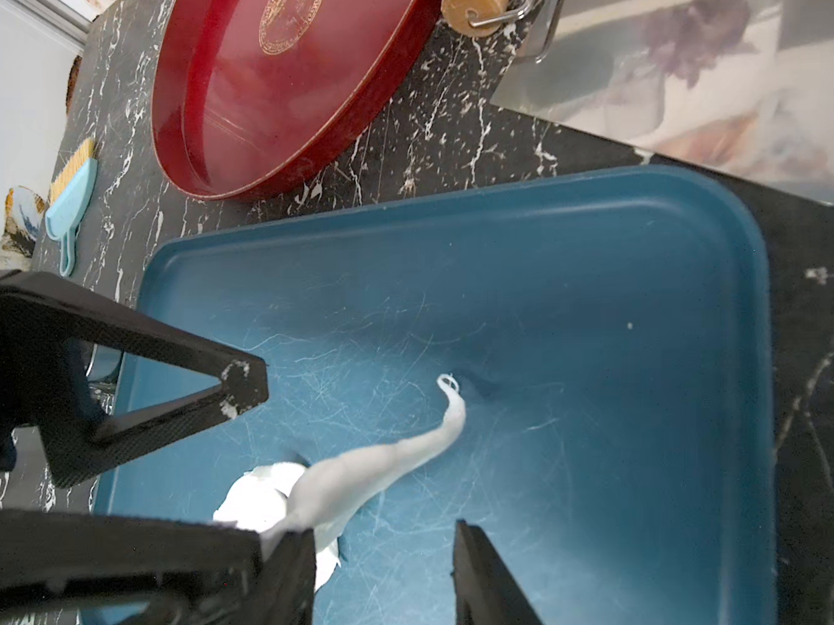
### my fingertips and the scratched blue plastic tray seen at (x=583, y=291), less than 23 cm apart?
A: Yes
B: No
A

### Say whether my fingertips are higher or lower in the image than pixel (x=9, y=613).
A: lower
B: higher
B

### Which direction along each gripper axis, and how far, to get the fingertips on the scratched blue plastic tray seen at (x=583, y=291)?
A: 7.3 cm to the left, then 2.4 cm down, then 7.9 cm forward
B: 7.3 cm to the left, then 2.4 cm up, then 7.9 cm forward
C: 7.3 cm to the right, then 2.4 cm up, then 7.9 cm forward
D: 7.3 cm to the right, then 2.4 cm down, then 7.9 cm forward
C

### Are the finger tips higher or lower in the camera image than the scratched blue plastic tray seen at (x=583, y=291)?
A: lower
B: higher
A

